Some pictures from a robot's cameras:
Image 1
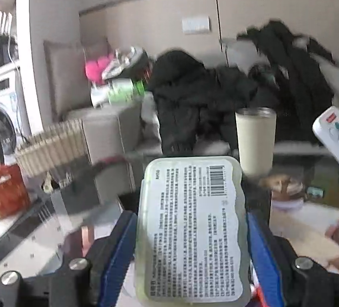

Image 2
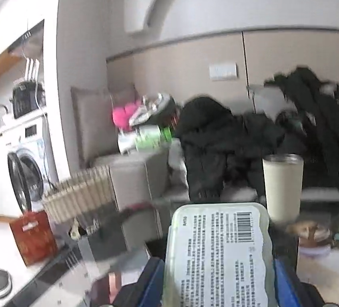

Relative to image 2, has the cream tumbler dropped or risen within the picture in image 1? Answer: risen
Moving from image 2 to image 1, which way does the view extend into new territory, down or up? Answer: down
